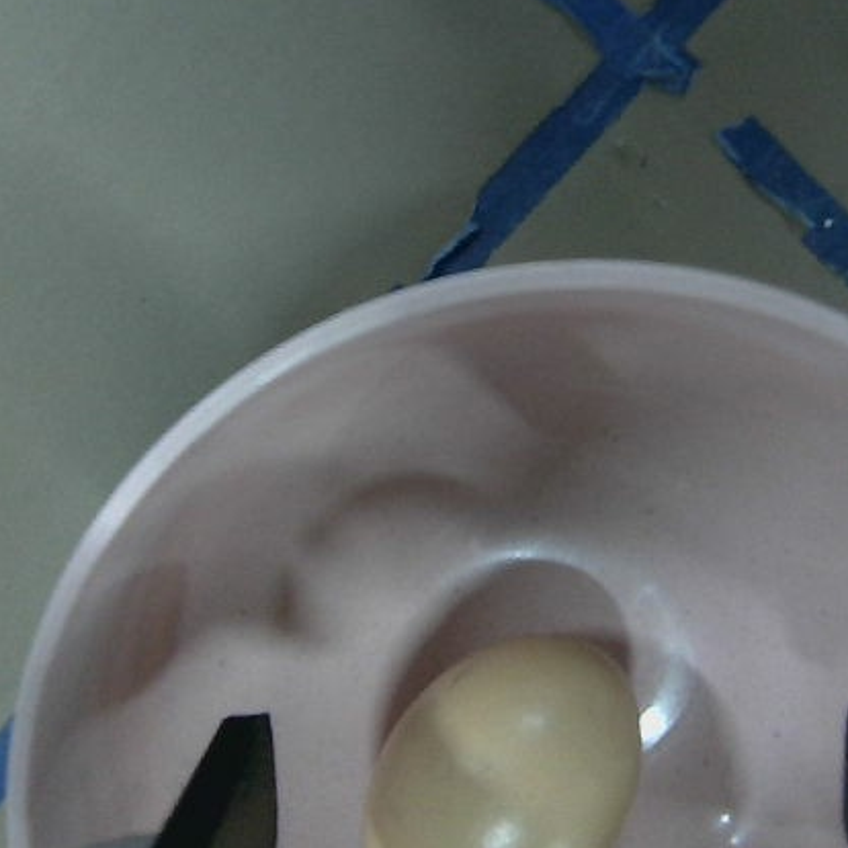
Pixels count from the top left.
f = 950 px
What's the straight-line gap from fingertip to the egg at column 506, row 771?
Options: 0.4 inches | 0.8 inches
0.4 inches
